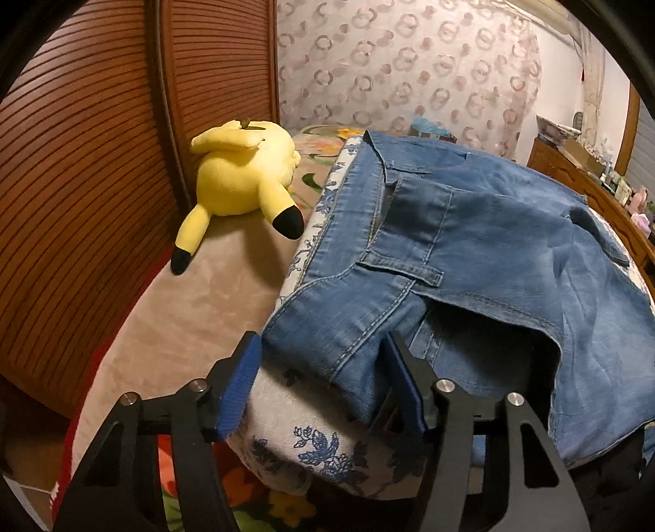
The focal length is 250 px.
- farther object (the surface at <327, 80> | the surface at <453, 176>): The surface at <327, 80>
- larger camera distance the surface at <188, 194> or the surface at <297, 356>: The surface at <188, 194>
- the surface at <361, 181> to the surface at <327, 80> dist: 189 cm
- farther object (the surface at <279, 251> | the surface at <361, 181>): The surface at <279, 251>
